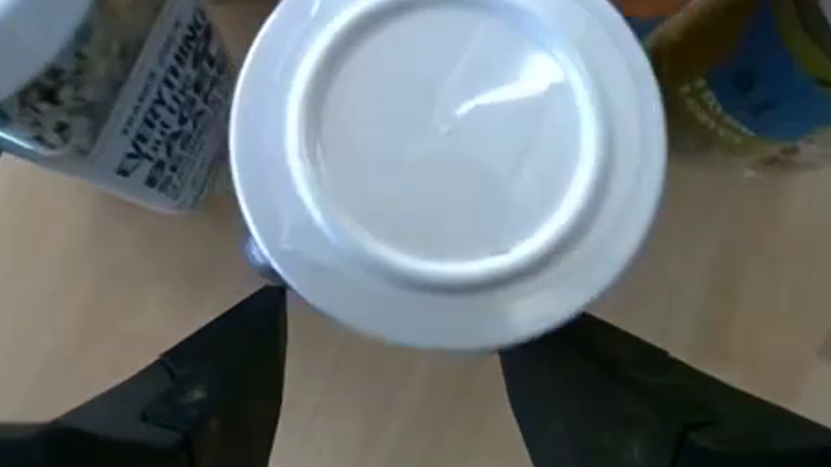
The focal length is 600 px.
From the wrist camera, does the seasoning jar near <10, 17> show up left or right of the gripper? Left.
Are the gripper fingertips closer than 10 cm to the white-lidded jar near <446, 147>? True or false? True.
